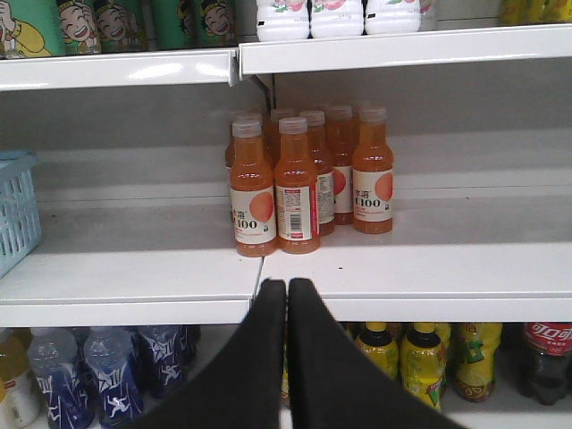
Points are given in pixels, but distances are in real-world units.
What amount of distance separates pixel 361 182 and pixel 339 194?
54mm

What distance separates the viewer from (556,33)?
1.351 ft

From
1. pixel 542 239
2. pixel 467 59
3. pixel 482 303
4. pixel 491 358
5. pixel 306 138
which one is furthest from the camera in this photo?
pixel 491 358

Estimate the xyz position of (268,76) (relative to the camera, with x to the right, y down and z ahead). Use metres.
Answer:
(-0.029, -0.224, 0.796)

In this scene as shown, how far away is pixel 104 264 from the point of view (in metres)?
0.658

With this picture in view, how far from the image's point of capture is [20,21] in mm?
482

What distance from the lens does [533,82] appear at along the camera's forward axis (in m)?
0.766

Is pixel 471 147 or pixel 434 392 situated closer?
pixel 434 392

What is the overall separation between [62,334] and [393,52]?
2.060 feet

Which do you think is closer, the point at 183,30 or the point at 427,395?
the point at 427,395

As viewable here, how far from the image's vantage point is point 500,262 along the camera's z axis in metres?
0.597

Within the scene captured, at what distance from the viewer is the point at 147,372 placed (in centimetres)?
77.1

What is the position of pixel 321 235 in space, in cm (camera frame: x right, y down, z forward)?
(5.8, 5.5, 70.2)

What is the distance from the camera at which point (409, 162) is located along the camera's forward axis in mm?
829

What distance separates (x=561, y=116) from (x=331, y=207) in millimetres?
446

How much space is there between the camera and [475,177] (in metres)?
0.825

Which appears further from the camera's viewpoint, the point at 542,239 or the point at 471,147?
the point at 471,147

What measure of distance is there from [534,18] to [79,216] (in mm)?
823

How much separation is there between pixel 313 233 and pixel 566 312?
1.070ft

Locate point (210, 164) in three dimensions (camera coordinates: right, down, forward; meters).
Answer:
(-0.144, -0.072, 0.857)

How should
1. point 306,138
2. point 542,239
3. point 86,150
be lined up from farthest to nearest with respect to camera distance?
point 86,150, point 542,239, point 306,138

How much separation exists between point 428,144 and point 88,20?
0.585 metres

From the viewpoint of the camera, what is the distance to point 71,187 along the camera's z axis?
0.888 meters
